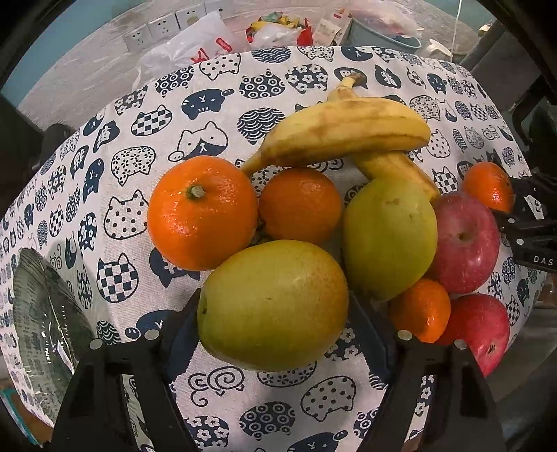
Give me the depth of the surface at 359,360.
129 mm
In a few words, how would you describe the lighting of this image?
Bright and fairly even.
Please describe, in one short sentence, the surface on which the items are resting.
The items are resting on a white cloth printed with dark patterned cat shapes.
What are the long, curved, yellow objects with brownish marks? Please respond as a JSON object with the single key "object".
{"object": "bananas"}
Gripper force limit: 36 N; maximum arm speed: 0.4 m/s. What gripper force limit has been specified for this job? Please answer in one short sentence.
The specified gripper force limit is 36 N.
